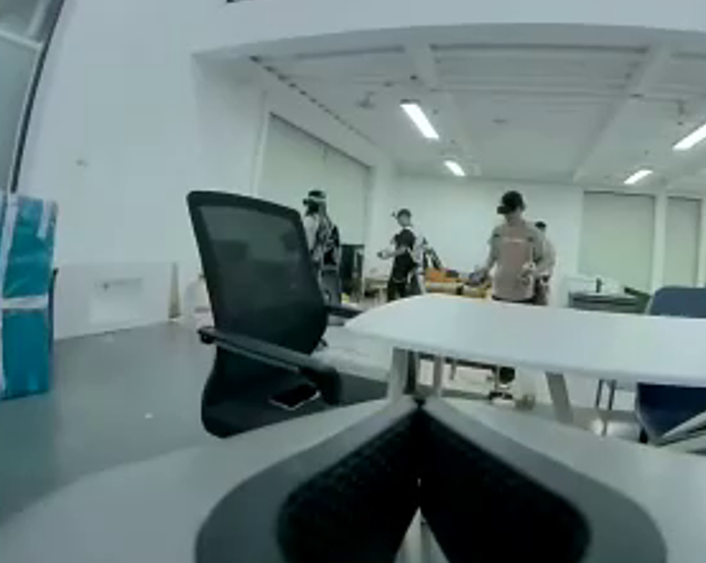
[request] Let me know whether the point at (495, 337) is farther from the camera than 0.4 m. Write 1 for yes and 0 for no.
[reply] 1
[request] Quick one: depth of the point at (686, 52) in m? Round it. Tell me briefly.
[reply] Looks like 1.9 m.
[request] What's the depth to the point at (294, 1) in m? Round it. Tell me briefly.
[reply] Estimated at 2.5 m.
[request] I need the actual distance from the point at (686, 52) to the point at (77, 363), not the on-screen one. (in m) Round it. Tell me briefly.
[reply] Roughly 4.7 m in a straight line.
